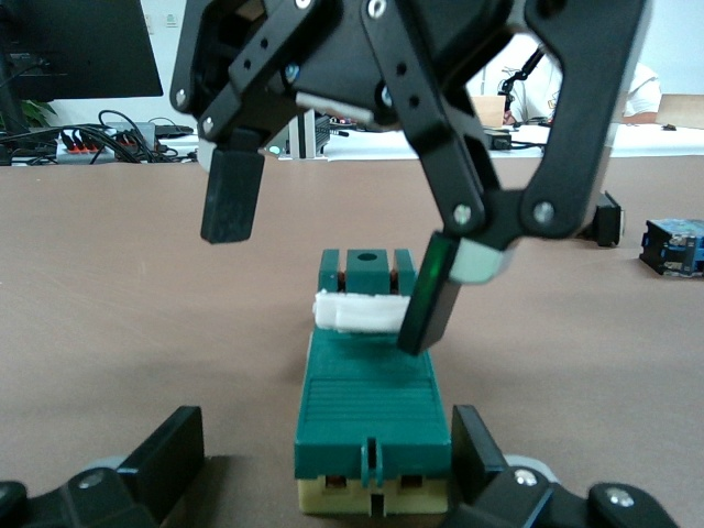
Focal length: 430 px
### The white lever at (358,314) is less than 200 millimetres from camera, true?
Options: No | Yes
Yes

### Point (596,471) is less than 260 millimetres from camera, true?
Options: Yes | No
Yes

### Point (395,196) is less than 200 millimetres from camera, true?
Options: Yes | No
No

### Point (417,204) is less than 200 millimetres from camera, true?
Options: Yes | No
No

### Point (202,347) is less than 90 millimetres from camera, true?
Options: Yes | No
No

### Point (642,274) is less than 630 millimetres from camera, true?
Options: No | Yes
Yes

